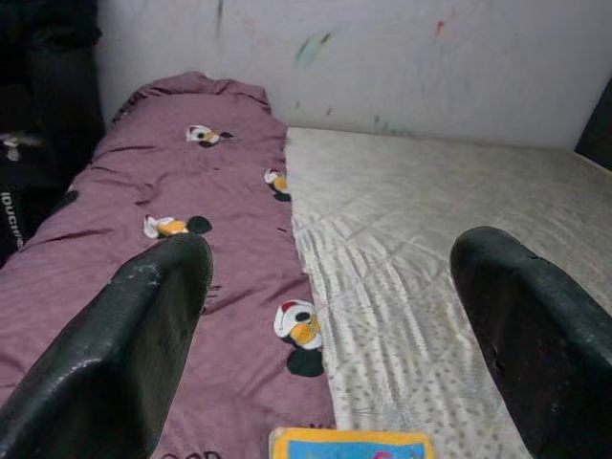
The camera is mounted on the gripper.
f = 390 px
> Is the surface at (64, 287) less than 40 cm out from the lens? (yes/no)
No.
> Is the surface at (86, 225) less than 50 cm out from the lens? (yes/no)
No.
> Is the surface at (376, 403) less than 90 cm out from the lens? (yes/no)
Yes.
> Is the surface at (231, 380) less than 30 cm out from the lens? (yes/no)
No.
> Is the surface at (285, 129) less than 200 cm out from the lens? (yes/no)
Yes.
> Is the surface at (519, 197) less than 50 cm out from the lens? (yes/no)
No.
